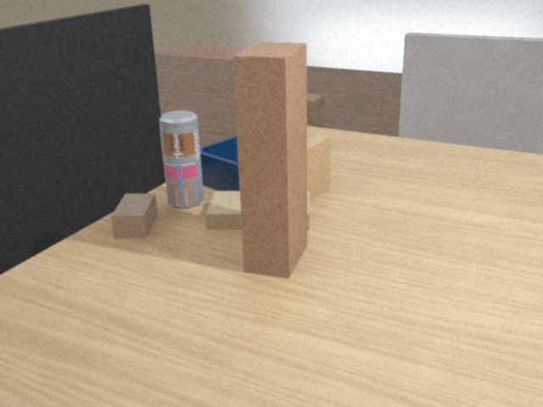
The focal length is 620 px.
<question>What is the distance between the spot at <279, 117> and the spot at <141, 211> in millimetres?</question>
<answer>Approximately 271 millimeters.</answer>
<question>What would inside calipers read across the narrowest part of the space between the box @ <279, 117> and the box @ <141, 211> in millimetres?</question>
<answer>Approximately 155 millimeters.</answer>
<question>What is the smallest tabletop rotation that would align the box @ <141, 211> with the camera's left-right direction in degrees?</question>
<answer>Approximately 88 deg.</answer>
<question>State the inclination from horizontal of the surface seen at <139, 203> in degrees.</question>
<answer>Approximately 0 deg.</answer>
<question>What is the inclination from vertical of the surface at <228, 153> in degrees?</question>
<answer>Approximately 0 deg.</answer>
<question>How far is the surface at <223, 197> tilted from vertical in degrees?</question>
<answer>Approximately 90 deg.</answer>
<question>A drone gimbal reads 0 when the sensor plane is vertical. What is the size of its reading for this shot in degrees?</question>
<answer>Approximately 24 deg.</answer>
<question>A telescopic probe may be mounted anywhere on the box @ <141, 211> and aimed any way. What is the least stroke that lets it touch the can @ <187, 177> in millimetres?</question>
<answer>Approximately 28 millimeters.</answer>
